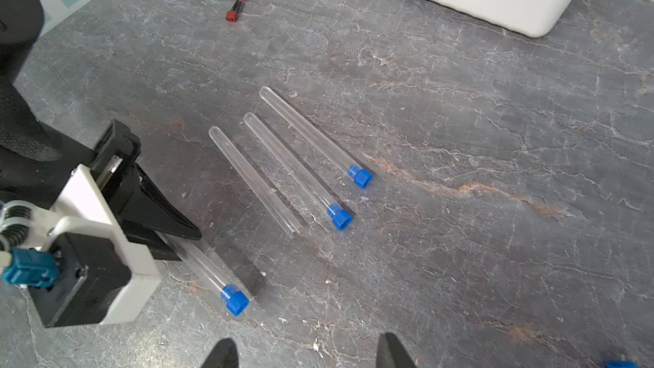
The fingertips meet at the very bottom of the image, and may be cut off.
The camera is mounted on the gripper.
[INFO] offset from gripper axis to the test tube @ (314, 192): 1.0 centimetres right; 5.7 centimetres down
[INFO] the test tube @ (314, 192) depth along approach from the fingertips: 20.9 centimetres
